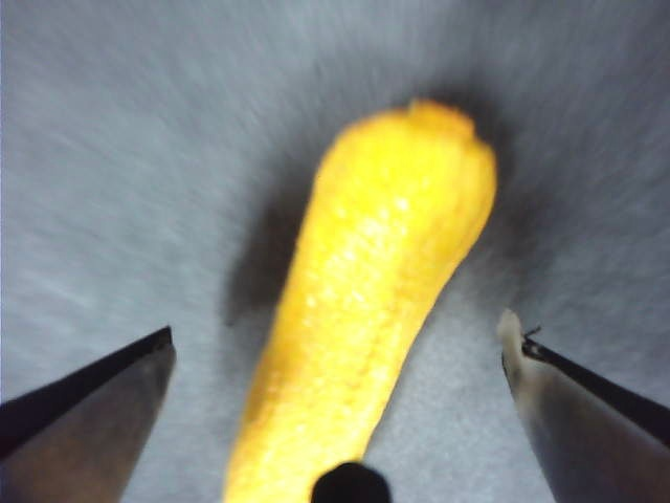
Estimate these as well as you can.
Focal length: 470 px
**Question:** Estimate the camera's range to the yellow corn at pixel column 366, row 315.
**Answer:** Maybe 0.12 metres.

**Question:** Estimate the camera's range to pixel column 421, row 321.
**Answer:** Maybe 0.13 metres.

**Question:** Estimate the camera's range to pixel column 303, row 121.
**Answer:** Maybe 0.14 metres.

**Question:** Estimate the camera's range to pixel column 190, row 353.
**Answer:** Maybe 0.16 metres.

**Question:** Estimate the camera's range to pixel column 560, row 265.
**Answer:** Maybe 0.14 metres.

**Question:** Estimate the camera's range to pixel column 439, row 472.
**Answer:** Maybe 0.16 metres.

